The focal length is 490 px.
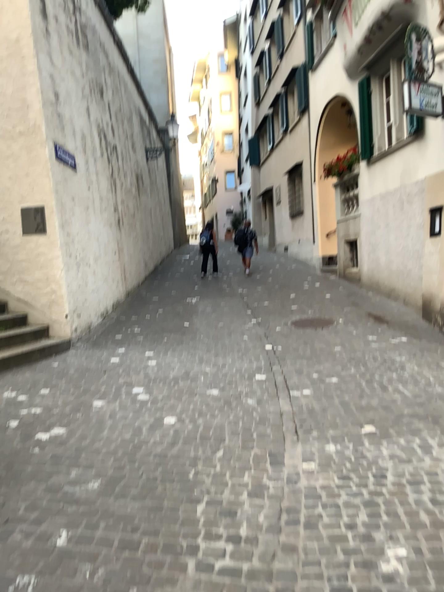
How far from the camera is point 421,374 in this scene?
14.5 ft

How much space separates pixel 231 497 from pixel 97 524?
676 mm

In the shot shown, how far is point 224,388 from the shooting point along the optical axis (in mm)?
4379

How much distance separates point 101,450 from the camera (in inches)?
121

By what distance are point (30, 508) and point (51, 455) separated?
60 centimetres

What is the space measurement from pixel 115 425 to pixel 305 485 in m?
1.48

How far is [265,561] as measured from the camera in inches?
79.6

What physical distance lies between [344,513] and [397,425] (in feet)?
3.89

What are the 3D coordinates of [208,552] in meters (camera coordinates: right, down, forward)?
(-0.05, 1.12, 2.09)

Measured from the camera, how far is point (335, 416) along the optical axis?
3.62 meters

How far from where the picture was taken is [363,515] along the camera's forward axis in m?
2.31

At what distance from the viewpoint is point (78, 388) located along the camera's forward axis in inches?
170

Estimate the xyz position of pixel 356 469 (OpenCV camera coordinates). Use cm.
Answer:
(76, 101, 276)

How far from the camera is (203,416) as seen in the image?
3.69 m

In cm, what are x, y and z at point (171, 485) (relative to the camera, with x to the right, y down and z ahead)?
(-27, 106, 266)

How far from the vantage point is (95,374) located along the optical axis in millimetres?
4746
